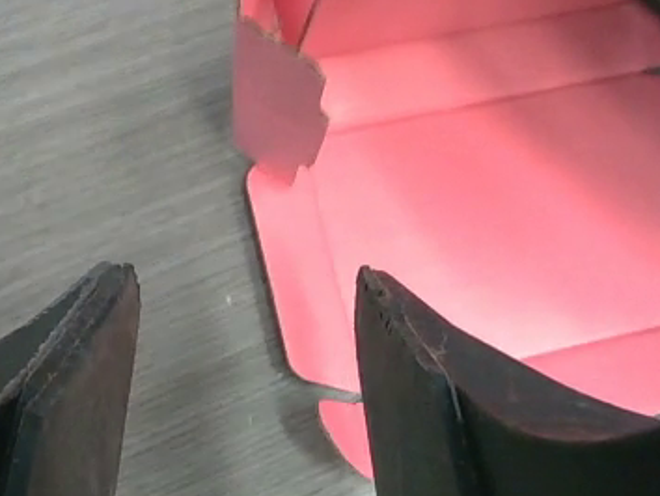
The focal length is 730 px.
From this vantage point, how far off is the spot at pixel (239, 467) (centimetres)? About 20.0 cm.
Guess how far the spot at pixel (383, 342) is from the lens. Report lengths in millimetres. 121 mm from the camera.
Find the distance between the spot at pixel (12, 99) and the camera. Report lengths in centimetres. About 21.1 cm.
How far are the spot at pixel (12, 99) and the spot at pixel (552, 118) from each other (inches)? Somewhere around 6.7 in.
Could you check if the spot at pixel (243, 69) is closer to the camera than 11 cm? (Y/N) N.
